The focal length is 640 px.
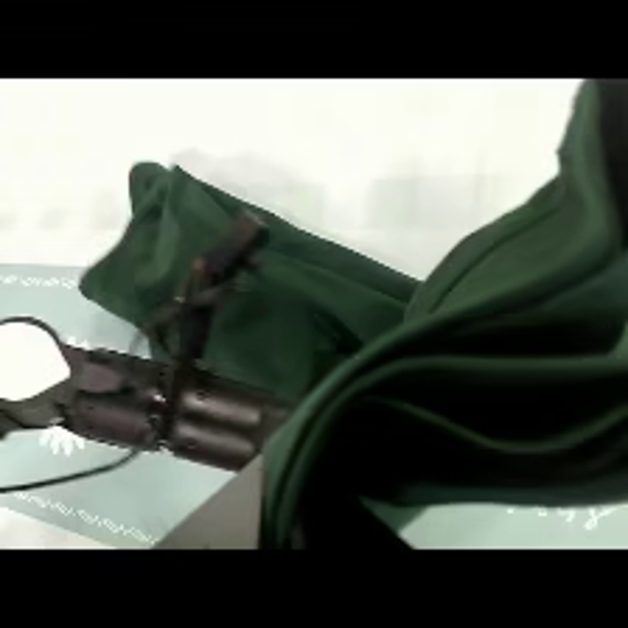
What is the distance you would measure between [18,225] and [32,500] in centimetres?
29.4

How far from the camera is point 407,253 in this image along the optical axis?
0.470m

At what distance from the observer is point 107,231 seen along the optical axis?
2.061 feet

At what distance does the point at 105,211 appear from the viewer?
63.2cm

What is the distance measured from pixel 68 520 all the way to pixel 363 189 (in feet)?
1.392

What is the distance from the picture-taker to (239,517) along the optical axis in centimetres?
14.5

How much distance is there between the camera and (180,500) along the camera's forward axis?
0.565 meters

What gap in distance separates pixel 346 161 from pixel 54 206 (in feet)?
1.089

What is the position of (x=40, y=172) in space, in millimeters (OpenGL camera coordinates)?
(-246, 187, -683)

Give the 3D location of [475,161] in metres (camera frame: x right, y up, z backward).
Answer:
(0.141, 0.131, -0.448)

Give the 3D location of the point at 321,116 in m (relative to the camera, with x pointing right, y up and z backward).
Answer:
(0.038, 0.185, -0.511)

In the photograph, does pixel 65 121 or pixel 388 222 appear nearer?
pixel 388 222

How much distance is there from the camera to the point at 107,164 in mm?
632

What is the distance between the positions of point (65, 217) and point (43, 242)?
4.0 cm

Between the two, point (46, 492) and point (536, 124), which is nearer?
point (536, 124)

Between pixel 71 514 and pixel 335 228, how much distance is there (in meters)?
0.382

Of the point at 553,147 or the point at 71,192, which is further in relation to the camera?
the point at 71,192

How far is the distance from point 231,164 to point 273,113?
0.055 m

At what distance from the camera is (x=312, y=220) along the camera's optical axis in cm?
51.2

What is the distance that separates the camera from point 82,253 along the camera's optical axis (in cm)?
64.5

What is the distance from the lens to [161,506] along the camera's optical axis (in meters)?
0.576
